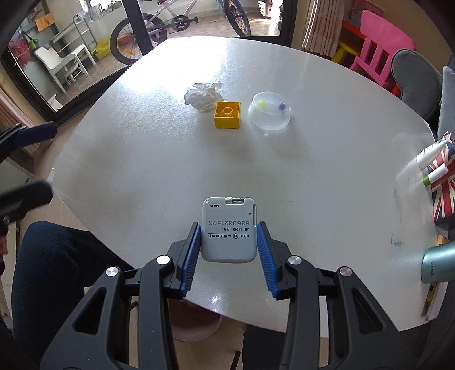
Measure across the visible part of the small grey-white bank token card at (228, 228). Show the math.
Real span ~ 4.8 cm
Edge pixels: (228, 197), (228, 263)
Span in the image = 263 - 197 = 66 px
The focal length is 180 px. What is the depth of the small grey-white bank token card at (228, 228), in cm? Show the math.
Distance from the camera = focal length * real span / span in the image = 180 * 4.8 / 66 = 13.1 cm
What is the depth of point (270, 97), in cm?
22.4
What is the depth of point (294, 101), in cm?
24.2
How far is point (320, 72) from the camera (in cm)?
27.9
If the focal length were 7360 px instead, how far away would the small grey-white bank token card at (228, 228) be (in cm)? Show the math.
Distance from the camera = focal length * real span / span in the image = 7360 * 4.8 / 66 = 535.3 cm
